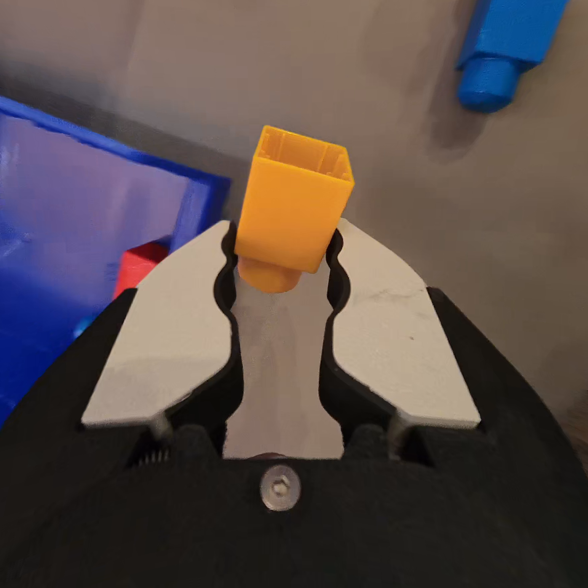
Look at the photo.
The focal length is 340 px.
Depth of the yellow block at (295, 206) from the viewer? ~10.7 cm
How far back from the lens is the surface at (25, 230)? ~25.0 cm
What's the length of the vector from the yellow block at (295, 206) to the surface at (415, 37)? ~15.0 cm
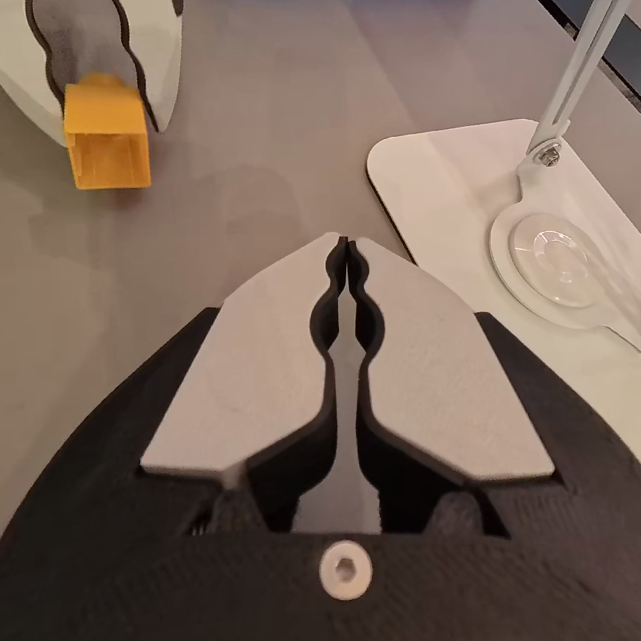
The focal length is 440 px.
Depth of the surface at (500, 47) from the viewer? ~34.0 cm
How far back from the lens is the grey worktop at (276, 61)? ~27.9 cm
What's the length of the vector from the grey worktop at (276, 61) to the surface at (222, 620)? ~31.0 cm
